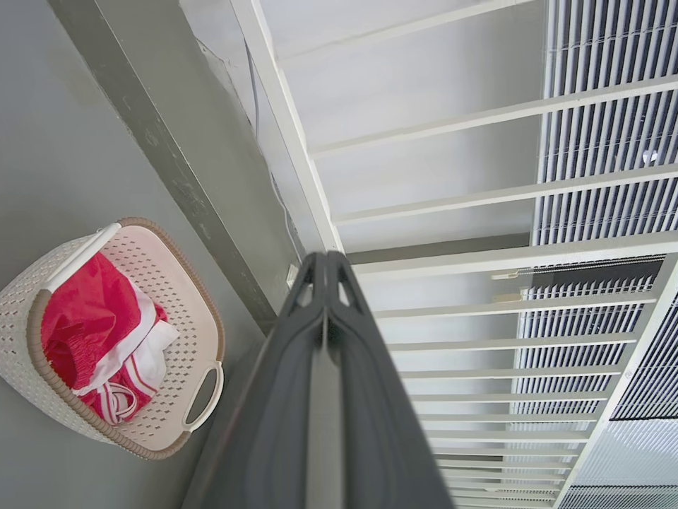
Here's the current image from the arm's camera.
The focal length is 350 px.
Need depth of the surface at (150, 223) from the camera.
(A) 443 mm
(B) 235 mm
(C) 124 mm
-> A
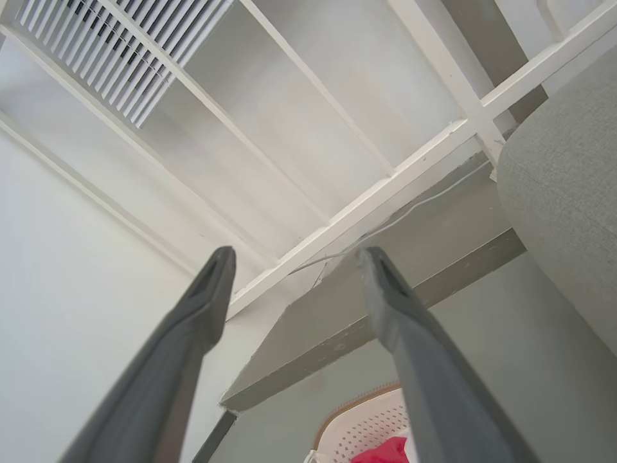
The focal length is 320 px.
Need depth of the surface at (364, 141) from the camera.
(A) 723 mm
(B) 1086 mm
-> A
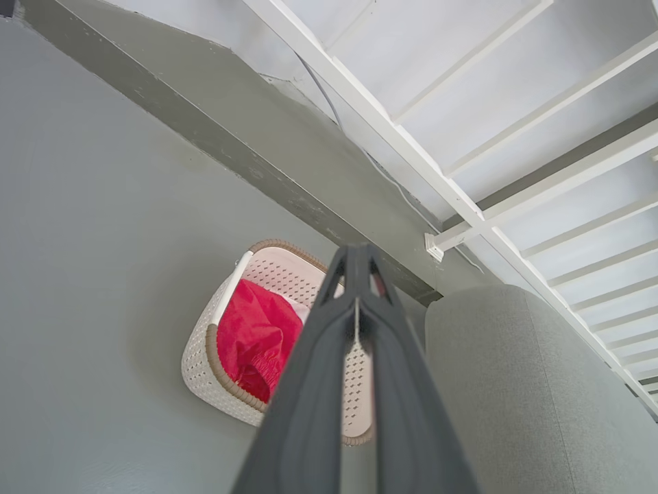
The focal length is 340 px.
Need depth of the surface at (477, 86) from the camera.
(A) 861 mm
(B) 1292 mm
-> A
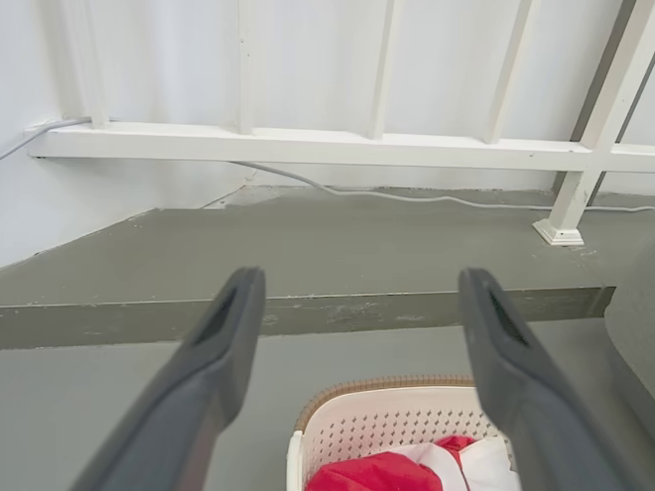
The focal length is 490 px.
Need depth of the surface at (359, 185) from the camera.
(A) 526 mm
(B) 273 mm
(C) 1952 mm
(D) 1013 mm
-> D
